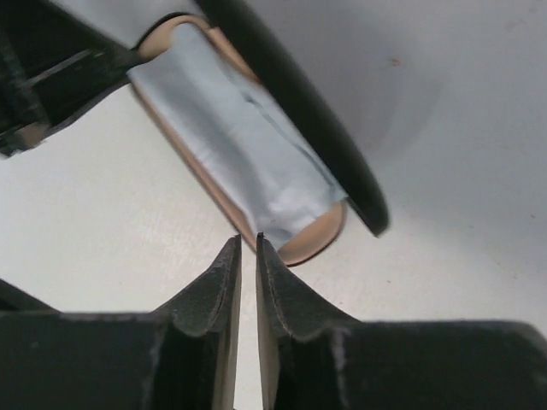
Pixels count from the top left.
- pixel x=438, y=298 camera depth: 0.221 m
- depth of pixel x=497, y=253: 0.212 m
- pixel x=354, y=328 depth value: 0.033 m
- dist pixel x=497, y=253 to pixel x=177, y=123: 0.198 m
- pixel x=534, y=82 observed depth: 0.196 m
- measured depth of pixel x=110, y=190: 0.249 m
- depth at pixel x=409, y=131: 0.210 m
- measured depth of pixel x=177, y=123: 0.217 m
